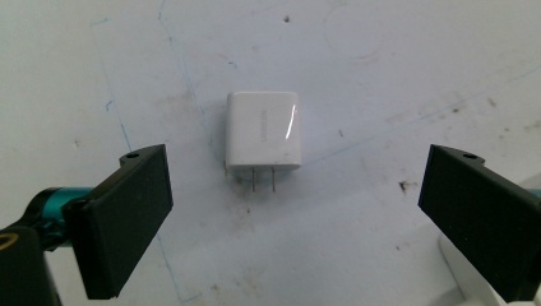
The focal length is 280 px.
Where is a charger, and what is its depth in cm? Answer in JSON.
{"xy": [262, 125], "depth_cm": 17.1}
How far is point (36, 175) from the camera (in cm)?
18.4
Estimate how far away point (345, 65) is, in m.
0.216
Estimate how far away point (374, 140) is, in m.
0.204
